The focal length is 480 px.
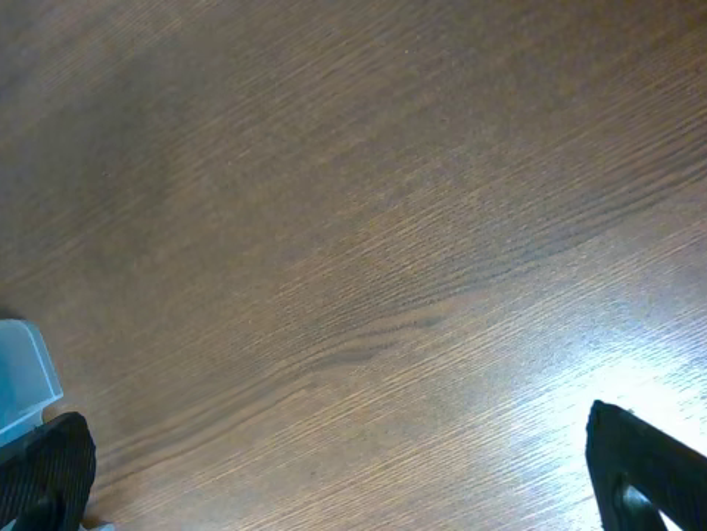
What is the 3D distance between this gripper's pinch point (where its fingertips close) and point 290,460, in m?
0.27

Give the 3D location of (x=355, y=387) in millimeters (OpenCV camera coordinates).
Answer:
(1, 85, 336)

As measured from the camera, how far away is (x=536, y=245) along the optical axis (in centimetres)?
32.9

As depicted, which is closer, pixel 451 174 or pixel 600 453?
pixel 600 453

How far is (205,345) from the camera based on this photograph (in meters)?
0.34

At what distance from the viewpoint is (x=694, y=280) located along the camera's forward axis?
325 mm

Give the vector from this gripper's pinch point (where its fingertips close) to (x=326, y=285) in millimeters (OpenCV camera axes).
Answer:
(-12, -21, 241)

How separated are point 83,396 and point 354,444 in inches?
8.11

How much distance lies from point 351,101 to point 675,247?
0.23m

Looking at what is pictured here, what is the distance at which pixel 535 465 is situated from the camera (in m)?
0.33

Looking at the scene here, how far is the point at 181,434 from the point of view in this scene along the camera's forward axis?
13.45 inches

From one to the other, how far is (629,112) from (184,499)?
1.342 ft

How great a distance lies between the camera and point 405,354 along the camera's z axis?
0.33 m

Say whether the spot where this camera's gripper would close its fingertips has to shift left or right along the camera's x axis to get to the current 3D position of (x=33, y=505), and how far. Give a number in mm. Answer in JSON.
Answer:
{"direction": "left", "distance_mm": 44}

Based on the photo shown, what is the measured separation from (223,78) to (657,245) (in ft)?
1.04

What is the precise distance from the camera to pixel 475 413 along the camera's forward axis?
33.2 centimetres

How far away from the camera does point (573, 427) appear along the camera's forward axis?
0.33m

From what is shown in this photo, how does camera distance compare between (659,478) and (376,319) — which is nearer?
(659,478)

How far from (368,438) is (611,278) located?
0.20 m

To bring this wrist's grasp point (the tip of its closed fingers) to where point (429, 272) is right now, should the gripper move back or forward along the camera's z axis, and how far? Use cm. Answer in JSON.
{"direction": "forward", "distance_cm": 23.8}

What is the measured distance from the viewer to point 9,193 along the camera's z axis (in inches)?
13.62

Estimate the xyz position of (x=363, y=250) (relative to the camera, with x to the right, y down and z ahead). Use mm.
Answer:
(6, -11, 334)

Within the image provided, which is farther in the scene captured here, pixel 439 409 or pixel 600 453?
pixel 439 409

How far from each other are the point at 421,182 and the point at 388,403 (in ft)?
0.51

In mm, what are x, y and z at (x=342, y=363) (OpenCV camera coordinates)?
(-8, 69, 336)
